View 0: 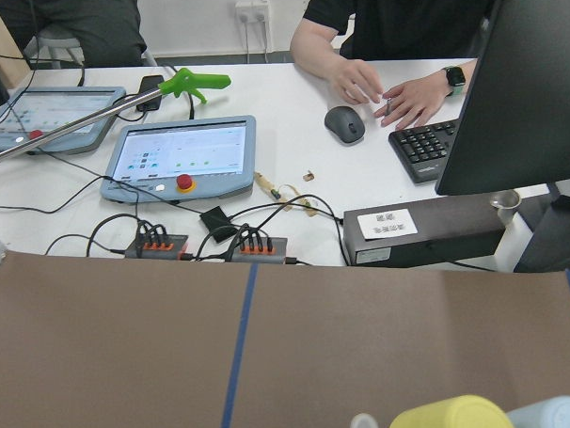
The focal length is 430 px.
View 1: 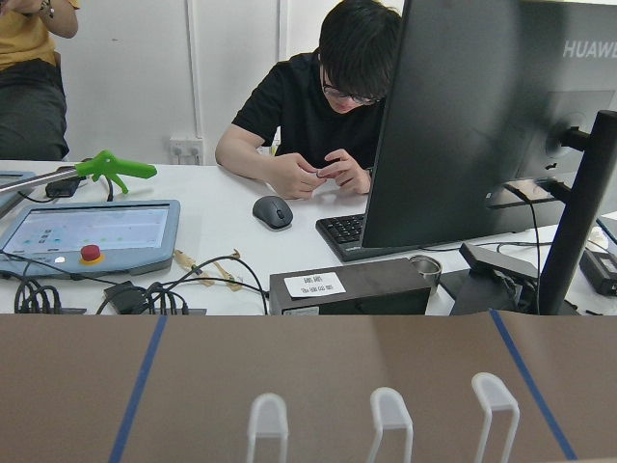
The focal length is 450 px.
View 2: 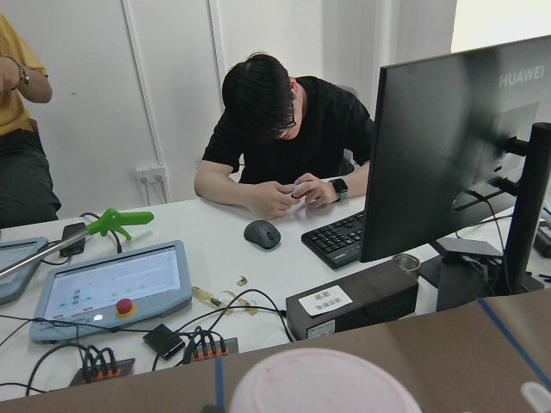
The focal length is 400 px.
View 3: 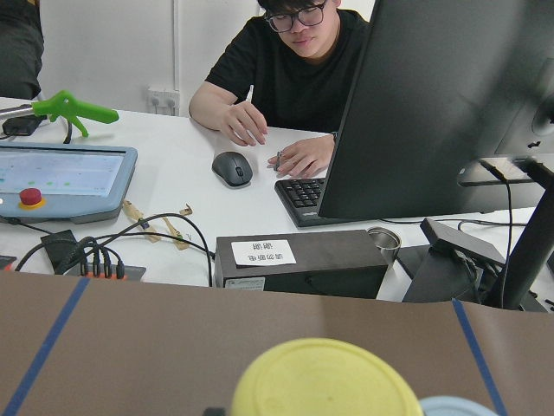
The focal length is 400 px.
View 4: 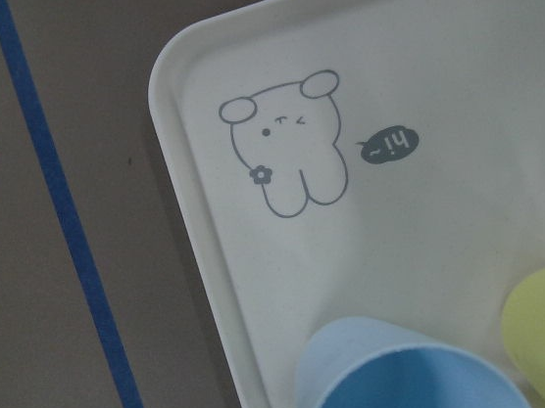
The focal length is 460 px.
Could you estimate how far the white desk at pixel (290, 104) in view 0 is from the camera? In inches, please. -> 39.3 inches.
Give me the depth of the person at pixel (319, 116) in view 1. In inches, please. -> 47.8 inches.
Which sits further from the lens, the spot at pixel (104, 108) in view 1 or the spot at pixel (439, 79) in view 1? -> The spot at pixel (104, 108) in view 1.
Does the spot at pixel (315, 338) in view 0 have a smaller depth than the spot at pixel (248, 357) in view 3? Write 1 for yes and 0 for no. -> 0
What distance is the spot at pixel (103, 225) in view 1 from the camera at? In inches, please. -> 32.6 inches.
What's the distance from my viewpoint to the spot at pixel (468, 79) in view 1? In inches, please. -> 19.9 inches.
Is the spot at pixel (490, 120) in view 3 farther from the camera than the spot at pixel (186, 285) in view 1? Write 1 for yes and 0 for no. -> 0
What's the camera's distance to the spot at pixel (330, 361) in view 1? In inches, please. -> 18.8 inches.
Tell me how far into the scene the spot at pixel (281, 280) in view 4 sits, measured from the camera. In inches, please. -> 8.8 inches.
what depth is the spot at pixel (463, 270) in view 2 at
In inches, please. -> 30.1 inches.
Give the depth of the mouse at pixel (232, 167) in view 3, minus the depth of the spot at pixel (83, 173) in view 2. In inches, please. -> -59.5 inches.
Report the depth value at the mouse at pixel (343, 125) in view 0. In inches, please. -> 35.2 inches.
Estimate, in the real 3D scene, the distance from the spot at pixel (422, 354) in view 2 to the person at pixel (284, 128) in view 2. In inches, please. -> 28.2 inches.
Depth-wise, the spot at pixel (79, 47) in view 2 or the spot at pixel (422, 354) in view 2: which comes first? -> The spot at pixel (422, 354) in view 2.
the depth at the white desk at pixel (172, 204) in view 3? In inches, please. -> 28.0 inches.
